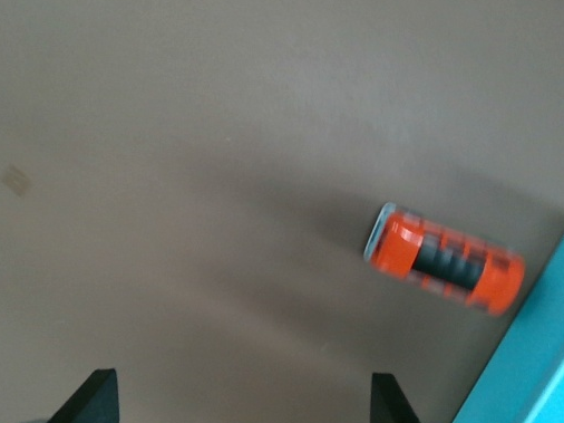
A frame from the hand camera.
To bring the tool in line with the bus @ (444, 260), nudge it right.
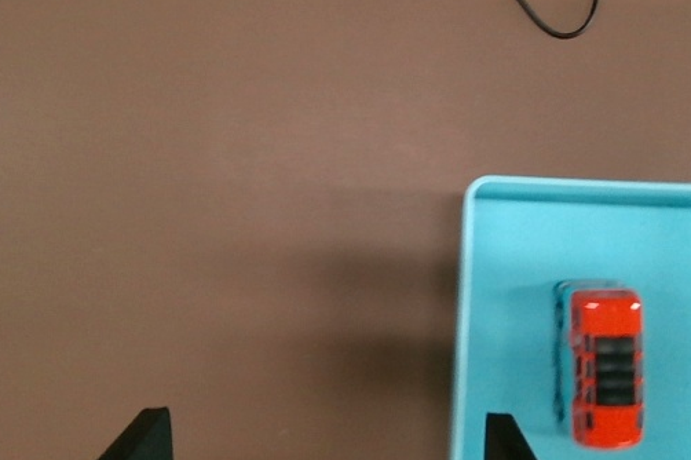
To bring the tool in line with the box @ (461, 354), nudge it right.
